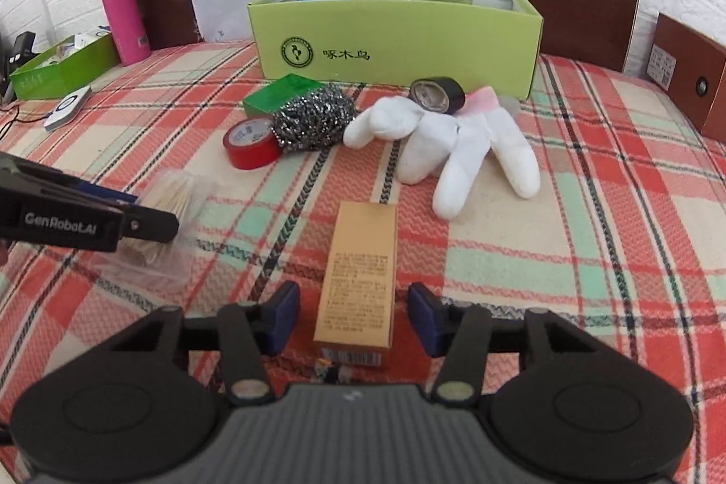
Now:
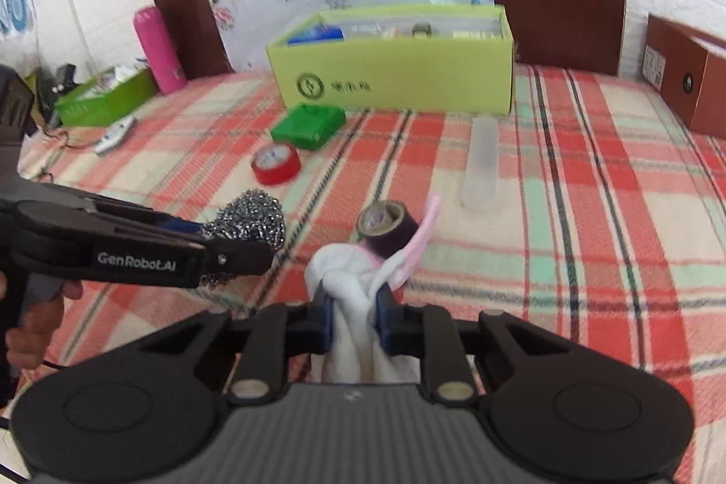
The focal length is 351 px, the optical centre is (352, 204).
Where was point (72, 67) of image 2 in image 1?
[31, 35]
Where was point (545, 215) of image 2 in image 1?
[584, 216]
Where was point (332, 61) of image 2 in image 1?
[326, 23]
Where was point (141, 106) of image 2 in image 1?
[100, 77]
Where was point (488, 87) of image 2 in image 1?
[507, 67]
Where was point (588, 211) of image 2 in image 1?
[625, 213]
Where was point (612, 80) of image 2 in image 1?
[620, 76]
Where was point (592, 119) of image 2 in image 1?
[610, 113]
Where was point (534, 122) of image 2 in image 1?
[552, 111]
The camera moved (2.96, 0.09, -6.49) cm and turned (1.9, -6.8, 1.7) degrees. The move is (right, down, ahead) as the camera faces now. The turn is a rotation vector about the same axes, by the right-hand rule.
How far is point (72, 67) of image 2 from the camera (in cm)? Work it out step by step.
Same point in image 1: (31, 35)
Lens distortion: too large to triangulate
Depth by eye ~ 66.4 cm
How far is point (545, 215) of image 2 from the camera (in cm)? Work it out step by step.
Same point in image 1: (584, 216)
Lens distortion: too large to triangulate
Depth by eye ~ 24.5 cm
